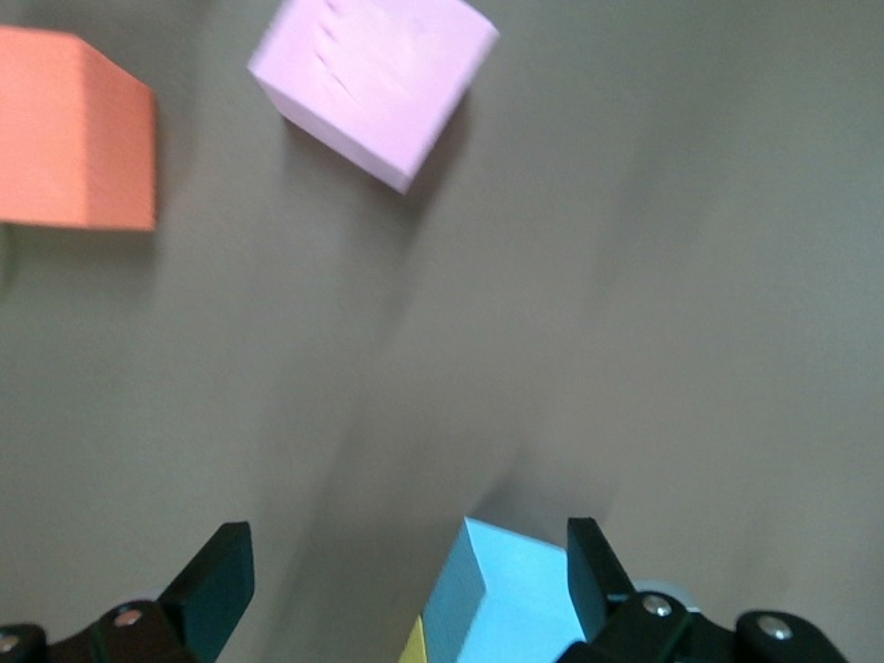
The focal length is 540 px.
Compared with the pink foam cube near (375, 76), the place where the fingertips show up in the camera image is lower.
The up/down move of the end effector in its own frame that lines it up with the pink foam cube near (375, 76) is 15 centimeters up.
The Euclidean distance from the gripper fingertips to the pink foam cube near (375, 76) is 15 centimeters.
